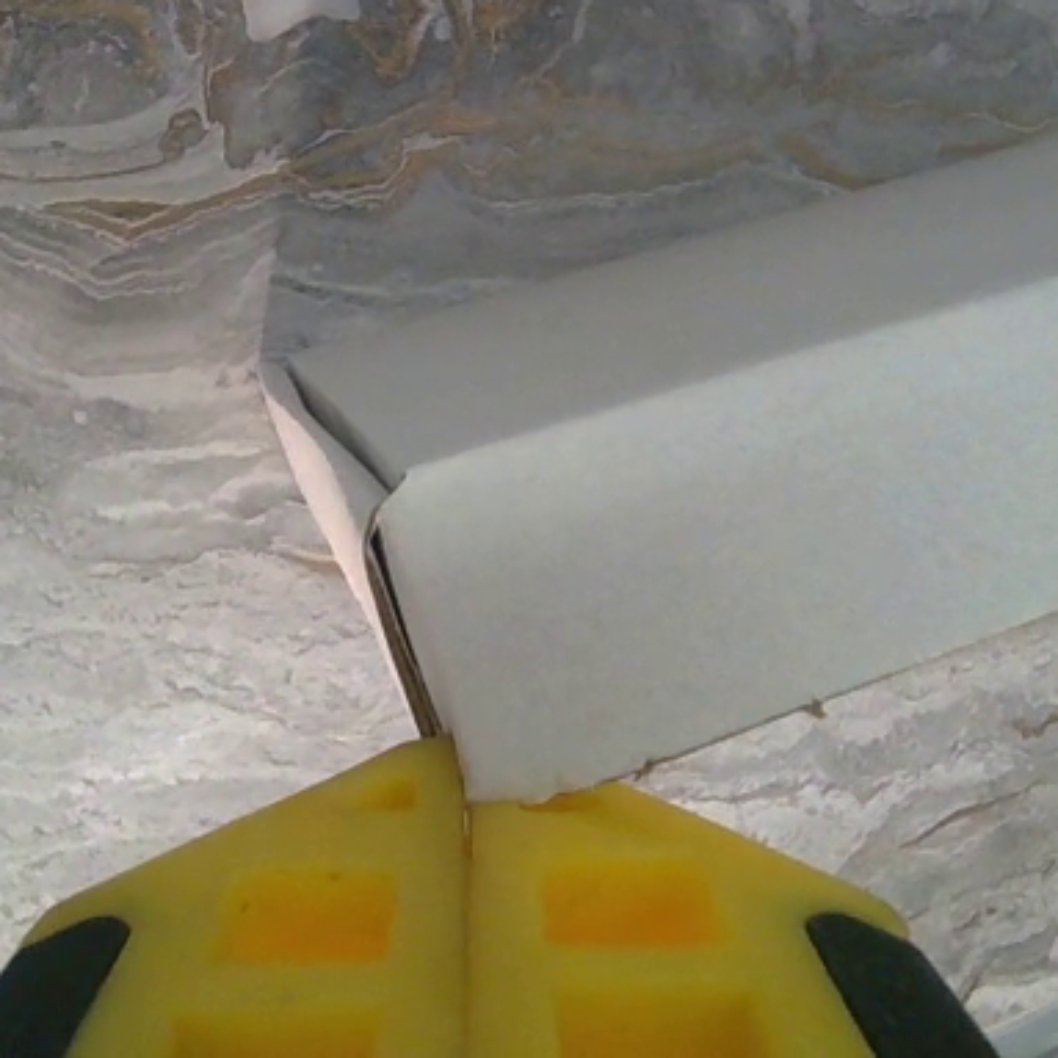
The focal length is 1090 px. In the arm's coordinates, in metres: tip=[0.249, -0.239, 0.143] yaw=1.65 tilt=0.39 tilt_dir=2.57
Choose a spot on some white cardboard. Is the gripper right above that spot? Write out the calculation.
White cardboard: at (736, 476)
Spot straight below the gripper: (302, 487)
Error right in the image ≈ 0.022 m
Error up in the image ≈ 0.028 m
Image right, in the arm's axes = (cos(yaw), sin(yaw)) = (cos(1.65), sin(1.65)) = (-0.079, 0.997)
Image up, in the arm's axes = (-sin(yaw), cos(yaw)) = (-0.997, -0.079)
Move = error right × image right + error up × image up = 0.022 × (-0.079, 0.997) + 0.028 × (-0.997, -0.079) = (-0.030, 0.020) m
Target = tip + move = (0.249, -0.239) + (-0.030, 0.020) = (0.219, -0.219) m
Length of the move = √((-0.030)² + 0.020²) = 0.036 m
Lined up (within 0.02 m)? 0.036 ≥ 0.02, so no
